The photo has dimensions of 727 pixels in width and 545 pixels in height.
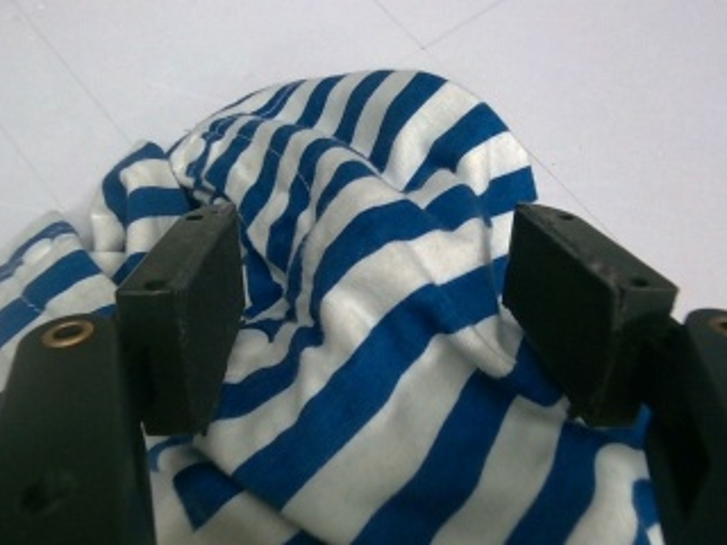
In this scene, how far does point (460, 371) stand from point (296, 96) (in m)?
0.10

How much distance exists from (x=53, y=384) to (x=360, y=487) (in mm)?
43

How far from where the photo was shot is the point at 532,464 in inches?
3.08

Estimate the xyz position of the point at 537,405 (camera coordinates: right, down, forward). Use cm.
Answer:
(2.8, 2.2, 8.1)

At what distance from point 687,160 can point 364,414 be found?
20.8cm

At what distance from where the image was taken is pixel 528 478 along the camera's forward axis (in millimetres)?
77

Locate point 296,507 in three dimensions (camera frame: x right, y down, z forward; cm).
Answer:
(-1.0, 3.4, 7.1)

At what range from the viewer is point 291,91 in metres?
0.16

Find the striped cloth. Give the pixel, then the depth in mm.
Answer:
(378, 307), 81 mm

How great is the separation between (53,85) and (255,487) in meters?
0.17

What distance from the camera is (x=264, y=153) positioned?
0.430ft

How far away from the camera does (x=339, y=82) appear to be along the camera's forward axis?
0.463 feet

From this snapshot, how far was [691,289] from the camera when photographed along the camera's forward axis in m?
0.19

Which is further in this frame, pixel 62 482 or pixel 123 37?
pixel 123 37

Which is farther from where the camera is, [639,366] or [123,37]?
[123,37]

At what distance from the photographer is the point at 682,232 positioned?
0.20 metres

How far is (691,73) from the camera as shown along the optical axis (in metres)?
0.23
